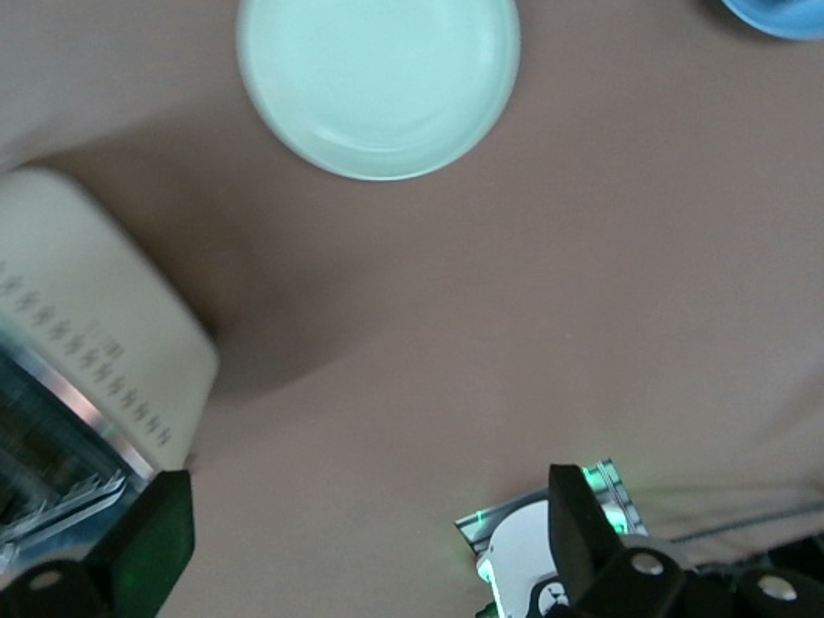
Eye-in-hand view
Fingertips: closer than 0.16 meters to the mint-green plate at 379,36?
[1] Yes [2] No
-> [2]
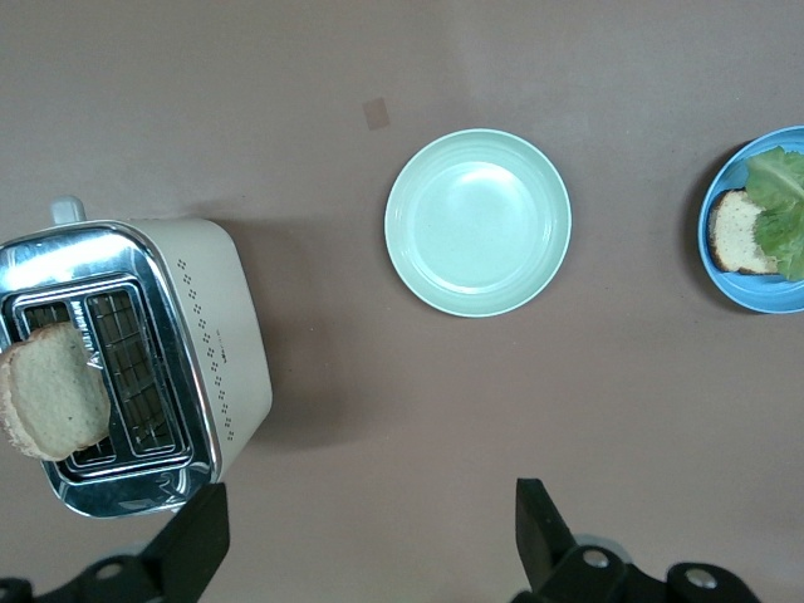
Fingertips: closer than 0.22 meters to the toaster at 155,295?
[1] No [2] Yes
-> [1]
